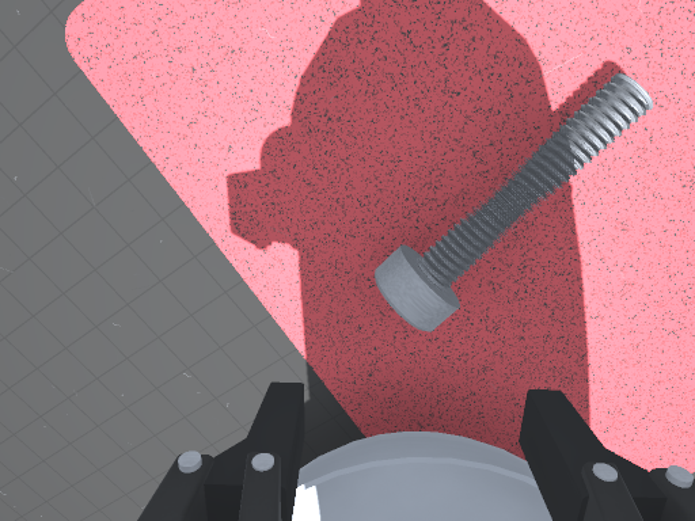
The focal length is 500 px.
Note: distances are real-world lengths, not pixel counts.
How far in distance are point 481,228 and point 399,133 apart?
55 millimetres

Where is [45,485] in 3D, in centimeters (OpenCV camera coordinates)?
(-18.6, 13.8, 30.8)

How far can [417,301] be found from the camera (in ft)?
0.687

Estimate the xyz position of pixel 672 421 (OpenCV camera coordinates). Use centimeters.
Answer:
(17.6, 8.7, 27.1)

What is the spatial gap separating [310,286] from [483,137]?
108mm

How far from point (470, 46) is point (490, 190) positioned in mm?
62

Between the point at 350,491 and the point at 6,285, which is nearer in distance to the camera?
the point at 6,285

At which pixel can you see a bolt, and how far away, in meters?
(546, 170), 0.199 meters

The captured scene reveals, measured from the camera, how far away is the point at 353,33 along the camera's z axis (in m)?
0.207

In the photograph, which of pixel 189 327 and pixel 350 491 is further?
pixel 350 491

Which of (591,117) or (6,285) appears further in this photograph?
(6,285)

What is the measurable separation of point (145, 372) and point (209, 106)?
0.149m

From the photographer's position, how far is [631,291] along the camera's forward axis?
9.62 inches

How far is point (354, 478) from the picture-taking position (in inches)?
11.35

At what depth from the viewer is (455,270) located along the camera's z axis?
0.216 metres

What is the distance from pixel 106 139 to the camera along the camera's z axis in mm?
229

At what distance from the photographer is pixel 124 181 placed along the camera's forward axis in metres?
0.236

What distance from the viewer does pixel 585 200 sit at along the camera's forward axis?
0.229m
